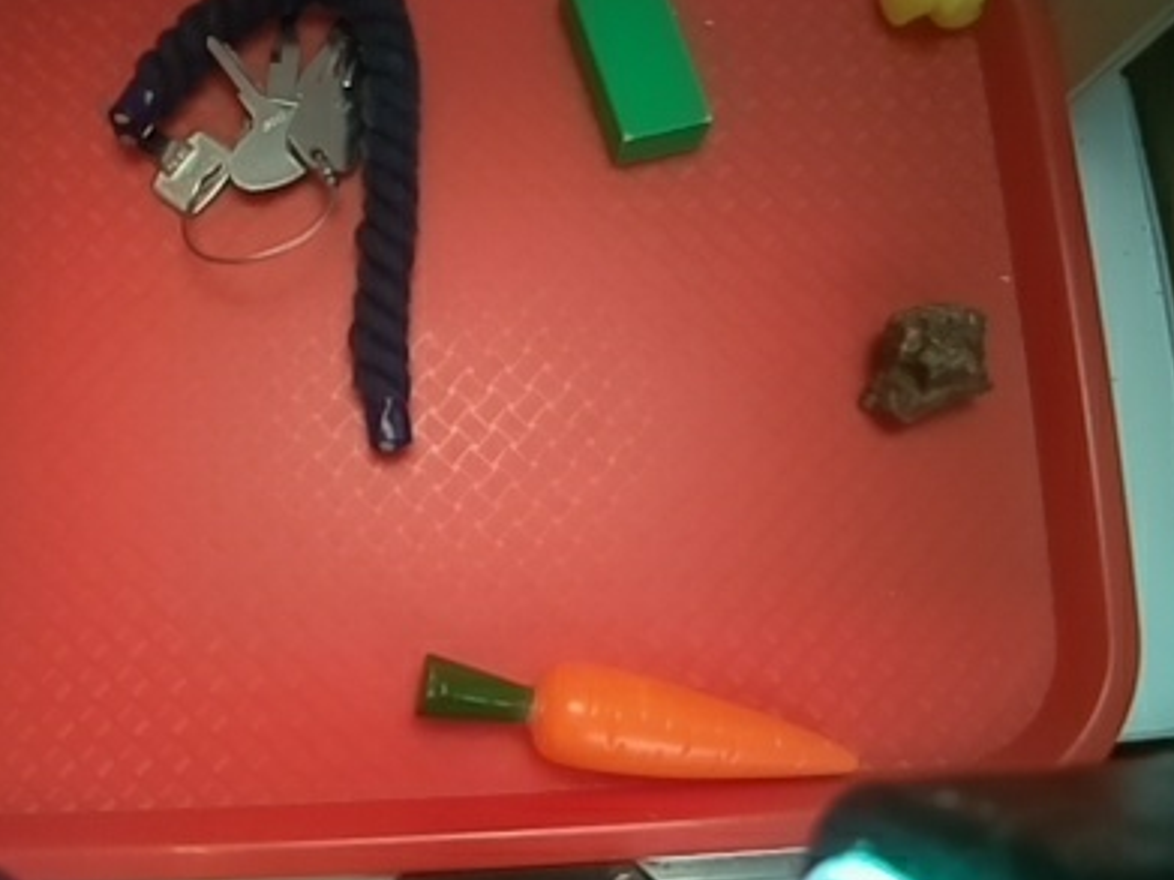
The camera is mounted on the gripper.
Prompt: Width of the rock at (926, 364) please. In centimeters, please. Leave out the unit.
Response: 3.5

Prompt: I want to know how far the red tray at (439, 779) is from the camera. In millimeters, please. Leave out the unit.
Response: 291

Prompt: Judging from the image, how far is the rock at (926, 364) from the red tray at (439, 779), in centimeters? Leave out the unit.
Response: 19.2

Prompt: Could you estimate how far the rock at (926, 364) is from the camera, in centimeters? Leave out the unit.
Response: 29.5

